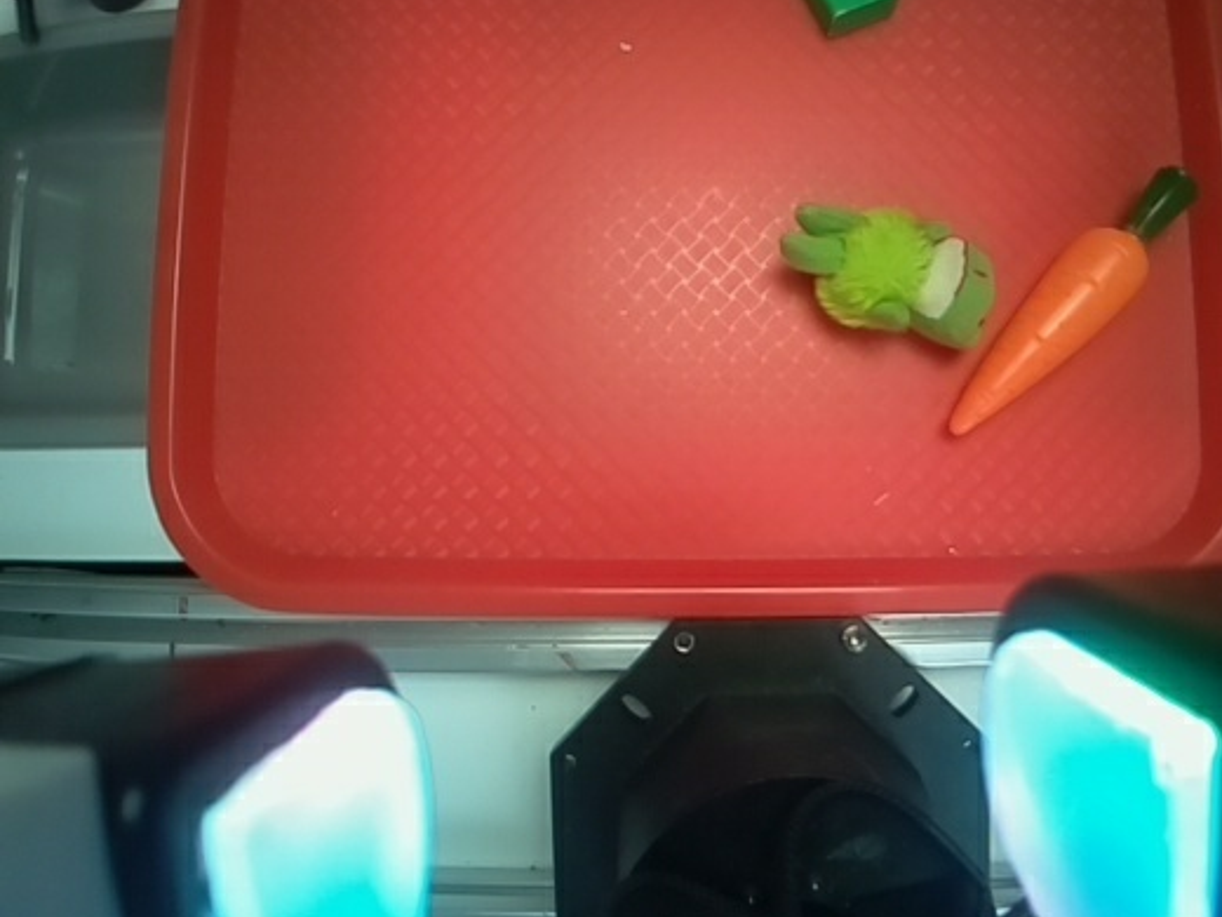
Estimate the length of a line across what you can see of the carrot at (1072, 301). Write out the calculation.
True span ≈ 12.9 cm
Edge pixels: (947, 427), (1193, 181)
Span in pixels = √((1193 − 947)² + (427 − 181)²) = 348 px
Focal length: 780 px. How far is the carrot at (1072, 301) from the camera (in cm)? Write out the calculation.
Distance from the camera = focal length × true span / span in pixels = 780 × 12.9 / 348 = 28.9 cm
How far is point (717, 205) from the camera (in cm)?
29.1
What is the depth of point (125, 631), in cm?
28.0
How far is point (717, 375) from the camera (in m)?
0.29
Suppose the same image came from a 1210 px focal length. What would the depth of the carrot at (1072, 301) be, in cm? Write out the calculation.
Distance from the camera = focal length × true span / span in pixels = 1210 × 12.9 / 348 = 44.9 cm
